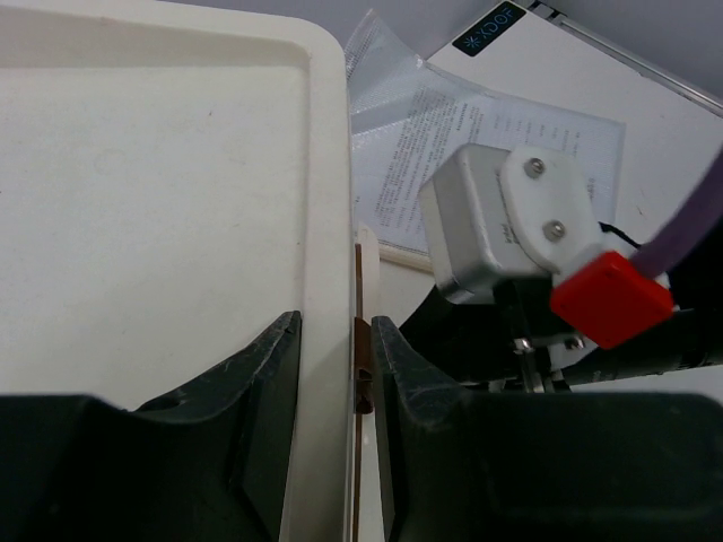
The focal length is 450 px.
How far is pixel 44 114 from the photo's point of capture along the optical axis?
168 millimetres

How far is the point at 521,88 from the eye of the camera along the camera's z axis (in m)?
0.501

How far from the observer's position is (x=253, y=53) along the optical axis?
7.19 inches

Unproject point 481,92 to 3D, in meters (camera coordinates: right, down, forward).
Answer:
(0.145, -0.206, 0.496)

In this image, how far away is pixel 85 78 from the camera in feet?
0.574

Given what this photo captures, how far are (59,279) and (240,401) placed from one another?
10.4cm

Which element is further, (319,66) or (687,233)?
(319,66)

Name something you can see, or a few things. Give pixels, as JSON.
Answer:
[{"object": "thin brown strip", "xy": [363, 350]}]

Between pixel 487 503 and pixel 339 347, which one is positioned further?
pixel 339 347

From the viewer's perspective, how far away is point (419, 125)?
0.477 m

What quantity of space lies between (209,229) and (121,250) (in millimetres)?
30

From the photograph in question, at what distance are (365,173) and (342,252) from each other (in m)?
0.325

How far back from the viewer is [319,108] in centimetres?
17.0

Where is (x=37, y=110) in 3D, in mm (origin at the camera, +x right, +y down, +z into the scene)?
(-121, -64, 169)

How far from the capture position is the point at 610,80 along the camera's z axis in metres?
0.505

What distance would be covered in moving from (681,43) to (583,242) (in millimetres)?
580

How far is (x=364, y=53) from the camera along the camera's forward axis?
444 millimetres

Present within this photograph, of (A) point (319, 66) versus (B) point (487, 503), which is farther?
(A) point (319, 66)
